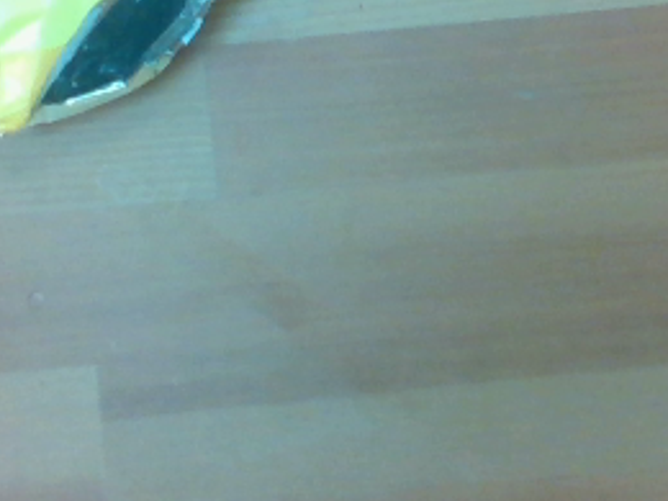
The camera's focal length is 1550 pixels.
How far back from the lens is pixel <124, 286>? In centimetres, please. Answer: Approximately 43.4 cm.
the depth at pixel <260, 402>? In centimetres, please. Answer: Approximately 43.5 cm.
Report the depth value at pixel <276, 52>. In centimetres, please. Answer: Approximately 42.8 cm.
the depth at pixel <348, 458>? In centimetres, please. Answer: Approximately 43.6 cm.
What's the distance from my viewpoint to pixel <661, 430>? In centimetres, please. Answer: Approximately 43.2 cm.
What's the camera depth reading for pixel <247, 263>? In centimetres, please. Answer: Approximately 43.2 cm.
